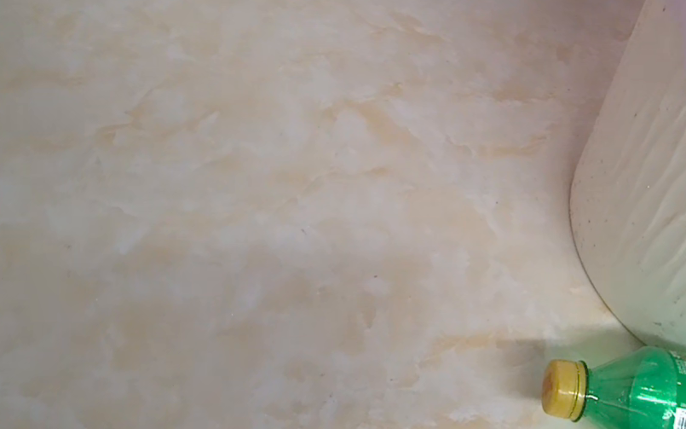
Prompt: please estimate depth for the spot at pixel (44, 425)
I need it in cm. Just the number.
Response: 33.1

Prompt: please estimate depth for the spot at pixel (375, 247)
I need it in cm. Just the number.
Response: 38.3

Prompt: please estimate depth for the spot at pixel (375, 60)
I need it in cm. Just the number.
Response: 46.8

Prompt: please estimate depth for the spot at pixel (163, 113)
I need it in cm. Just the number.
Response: 44.0

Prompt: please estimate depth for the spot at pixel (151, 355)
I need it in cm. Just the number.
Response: 34.9

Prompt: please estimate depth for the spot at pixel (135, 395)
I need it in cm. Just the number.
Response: 33.7

